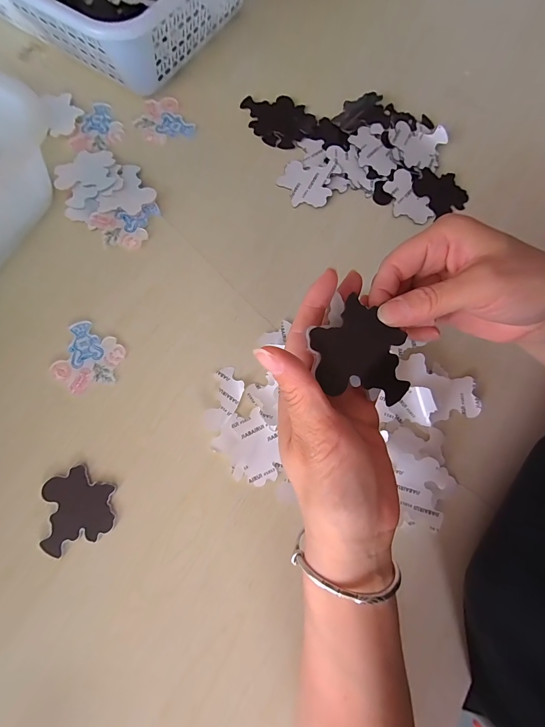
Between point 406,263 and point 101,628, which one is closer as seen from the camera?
point 406,263

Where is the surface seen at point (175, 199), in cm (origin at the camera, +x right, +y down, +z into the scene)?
(-10.6, -17.8, 34.1)

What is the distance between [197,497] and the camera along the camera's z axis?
267 millimetres

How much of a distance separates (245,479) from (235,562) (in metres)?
0.066

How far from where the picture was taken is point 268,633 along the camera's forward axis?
25.0 cm

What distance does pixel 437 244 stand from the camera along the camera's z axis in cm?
17.8

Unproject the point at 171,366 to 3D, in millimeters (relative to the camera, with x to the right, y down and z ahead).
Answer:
(-95, 3, 296)

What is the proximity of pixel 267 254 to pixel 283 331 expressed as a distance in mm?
89

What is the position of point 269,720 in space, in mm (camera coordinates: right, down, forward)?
(-3, 269, 236)

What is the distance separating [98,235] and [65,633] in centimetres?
35.3

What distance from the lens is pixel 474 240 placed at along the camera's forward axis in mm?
171

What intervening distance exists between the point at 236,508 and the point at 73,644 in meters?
0.158

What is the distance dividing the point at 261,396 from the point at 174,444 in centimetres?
8.7

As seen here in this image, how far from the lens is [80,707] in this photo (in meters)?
0.237

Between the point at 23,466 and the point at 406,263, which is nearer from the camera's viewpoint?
the point at 406,263

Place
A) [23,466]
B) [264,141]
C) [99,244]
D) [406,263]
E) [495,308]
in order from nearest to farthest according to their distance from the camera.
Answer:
[495,308] → [406,263] → [23,466] → [99,244] → [264,141]

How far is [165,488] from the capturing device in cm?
26.6

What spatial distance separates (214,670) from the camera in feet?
0.807

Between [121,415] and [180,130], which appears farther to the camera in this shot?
[180,130]

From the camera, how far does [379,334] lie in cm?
18.2

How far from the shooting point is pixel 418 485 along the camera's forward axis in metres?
0.267

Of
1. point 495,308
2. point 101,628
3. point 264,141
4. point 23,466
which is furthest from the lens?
point 264,141

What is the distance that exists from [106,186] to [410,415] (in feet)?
1.243
